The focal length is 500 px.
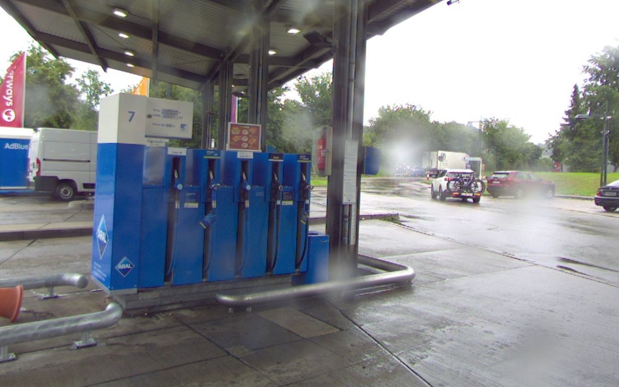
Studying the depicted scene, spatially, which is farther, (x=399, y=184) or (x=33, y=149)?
(x=399, y=184)

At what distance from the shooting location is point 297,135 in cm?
5985

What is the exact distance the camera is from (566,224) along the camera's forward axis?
13324 mm

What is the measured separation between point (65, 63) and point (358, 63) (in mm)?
40841

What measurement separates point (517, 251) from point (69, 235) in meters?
7.96

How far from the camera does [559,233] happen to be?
460 inches

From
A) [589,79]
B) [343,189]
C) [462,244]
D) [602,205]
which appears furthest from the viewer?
[589,79]

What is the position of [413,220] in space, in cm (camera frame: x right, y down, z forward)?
(264, 65, 1312)

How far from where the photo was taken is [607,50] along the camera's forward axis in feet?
168

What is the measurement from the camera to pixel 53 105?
40041 millimetres

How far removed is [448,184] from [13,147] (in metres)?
18.9

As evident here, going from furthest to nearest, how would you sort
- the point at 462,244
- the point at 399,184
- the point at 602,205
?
the point at 399,184 > the point at 602,205 > the point at 462,244

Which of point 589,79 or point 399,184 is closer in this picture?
point 589,79

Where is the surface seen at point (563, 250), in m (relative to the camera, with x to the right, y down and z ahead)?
(4.51, 0.96, 9.47)

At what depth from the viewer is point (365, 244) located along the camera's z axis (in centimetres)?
897

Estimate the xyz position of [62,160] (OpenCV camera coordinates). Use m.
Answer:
(-8.53, -1.06, 16.32)

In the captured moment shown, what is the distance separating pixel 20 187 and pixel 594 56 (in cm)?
5281

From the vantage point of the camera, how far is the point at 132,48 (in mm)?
19368

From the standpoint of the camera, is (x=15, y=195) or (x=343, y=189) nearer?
(x=343, y=189)

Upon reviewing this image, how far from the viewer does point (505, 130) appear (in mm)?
80071

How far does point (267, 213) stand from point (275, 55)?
14306 millimetres

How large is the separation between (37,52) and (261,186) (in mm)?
43171

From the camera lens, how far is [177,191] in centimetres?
481
